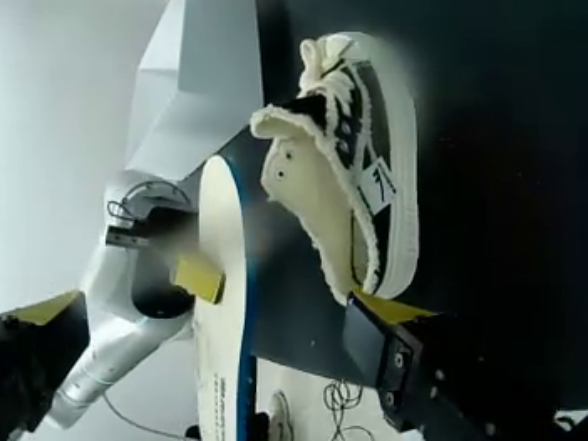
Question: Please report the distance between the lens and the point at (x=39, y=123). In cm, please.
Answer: 125.9

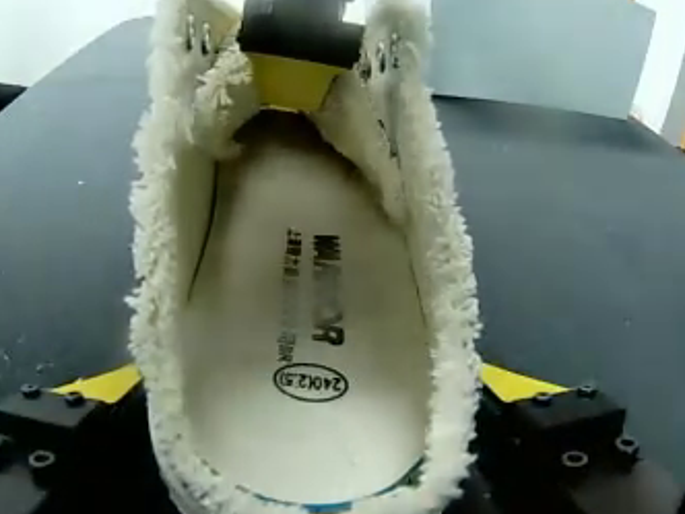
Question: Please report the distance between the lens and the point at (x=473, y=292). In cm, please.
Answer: 9.3

